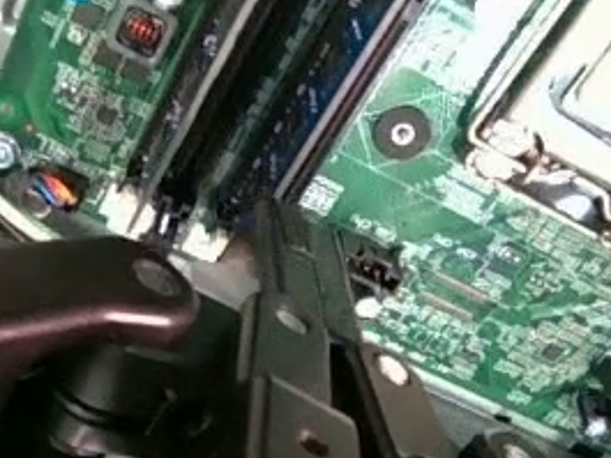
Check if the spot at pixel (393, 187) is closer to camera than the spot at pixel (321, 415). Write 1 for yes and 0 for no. 0
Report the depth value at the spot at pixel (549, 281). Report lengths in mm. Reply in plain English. The estimated depth of the spot at pixel (549, 281) from the camera is 219 millimeters.
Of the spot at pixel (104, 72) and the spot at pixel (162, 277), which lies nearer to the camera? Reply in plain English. Of the spot at pixel (162, 277) and the spot at pixel (104, 72), the one nearer the lens is the spot at pixel (162, 277).
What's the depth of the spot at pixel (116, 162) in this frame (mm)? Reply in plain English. As far as I can tell, the spot at pixel (116, 162) is 198 millimeters from the camera.
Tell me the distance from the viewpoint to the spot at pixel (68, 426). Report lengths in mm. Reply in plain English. As far as I can tell, the spot at pixel (68, 426) is 108 millimeters from the camera.
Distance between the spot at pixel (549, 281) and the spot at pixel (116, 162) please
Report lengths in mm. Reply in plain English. The spot at pixel (116, 162) lies at a distance from the spot at pixel (549, 281) of about 103 millimeters.
